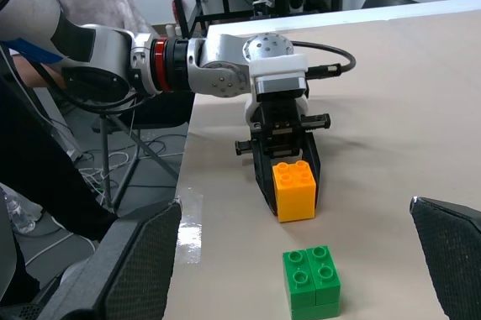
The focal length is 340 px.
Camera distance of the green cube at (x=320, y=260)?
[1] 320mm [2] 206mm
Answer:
2
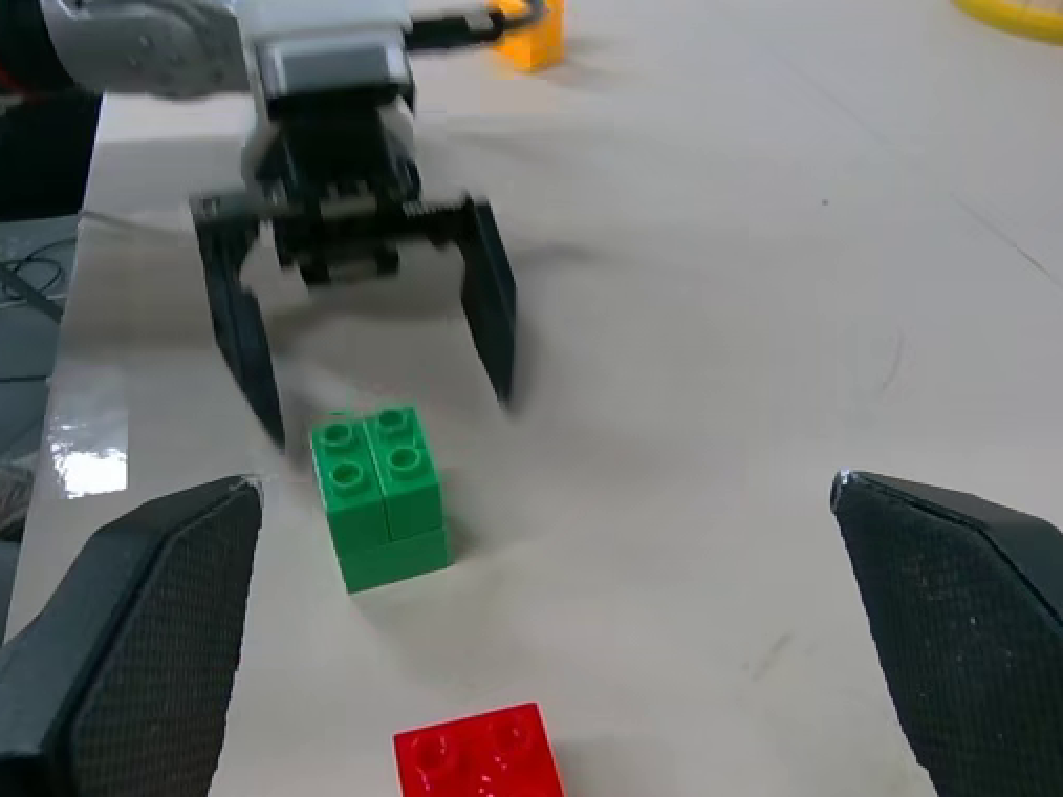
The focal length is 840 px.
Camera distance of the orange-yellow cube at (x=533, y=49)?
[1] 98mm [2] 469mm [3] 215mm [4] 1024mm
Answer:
2
